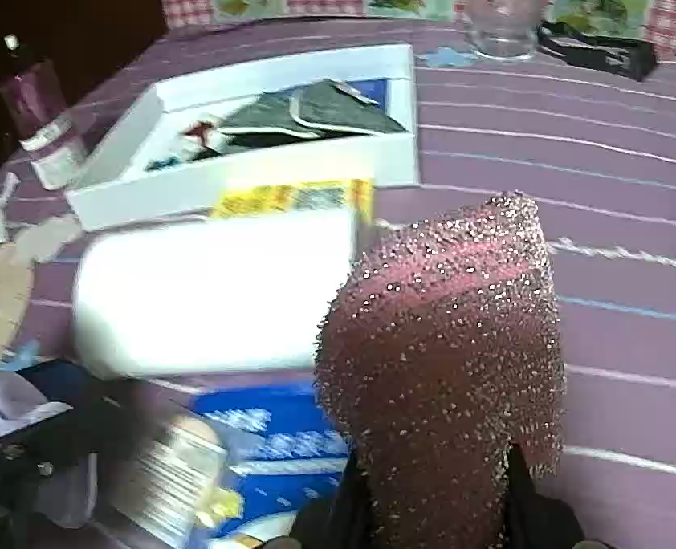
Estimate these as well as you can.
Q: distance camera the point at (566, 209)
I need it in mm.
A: 289 millimeters
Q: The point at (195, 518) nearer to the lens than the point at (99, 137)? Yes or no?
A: Yes
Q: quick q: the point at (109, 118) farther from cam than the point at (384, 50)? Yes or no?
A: Yes
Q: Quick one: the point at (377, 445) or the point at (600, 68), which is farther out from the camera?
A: The point at (600, 68)
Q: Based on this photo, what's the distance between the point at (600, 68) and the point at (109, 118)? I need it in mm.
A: 572 millimeters
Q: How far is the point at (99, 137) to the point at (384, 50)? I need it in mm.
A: 331 millimeters
